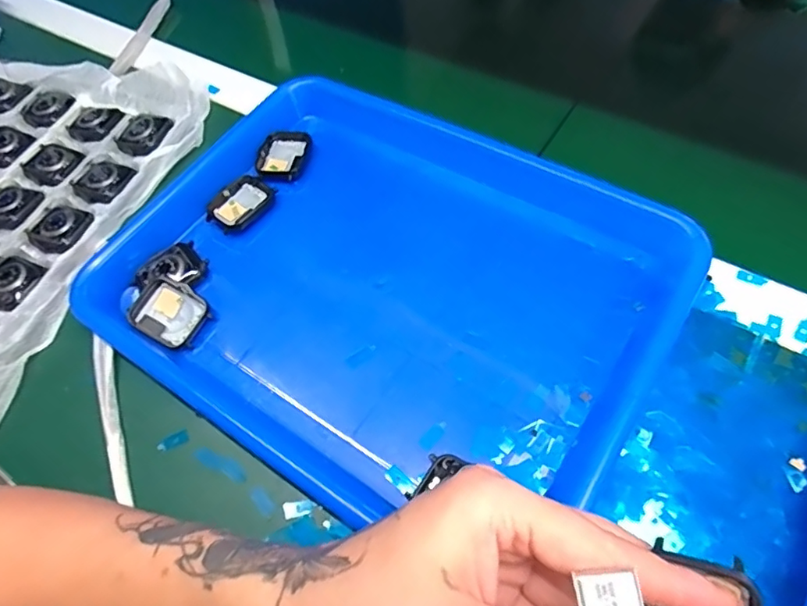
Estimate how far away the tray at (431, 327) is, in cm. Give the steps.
Edge pixels: (144, 206), (622, 445)
Real span ≈ 33.6 cm
Span in pixels = √((622 − 144)² + (445 − 206)²) = 534 px
Focal length ≈ 530 px
Depth = focal length × real span / span in pixels = 530 × 33.6 / 534 = 33.3 cm
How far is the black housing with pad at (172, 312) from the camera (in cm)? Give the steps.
Edge pixels: (142, 291), (196, 331)
Real span ≈ 4.3 cm
Span in pixels = √((196 − 142)² + (331 − 291)²) = 67 px
Depth = focal length × real span / span in pixels = 530 × 4.3 / 67 = 34.0 cm
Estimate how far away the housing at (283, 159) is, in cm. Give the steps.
Edge pixels: (257, 156), (306, 156)
Real span ≈ 3.9 cm
Span in pixels = 306 − 257 = 49 px
Depth = focal length × real span / span in pixels = 530 × 3.9 / 49 = 42.2 cm
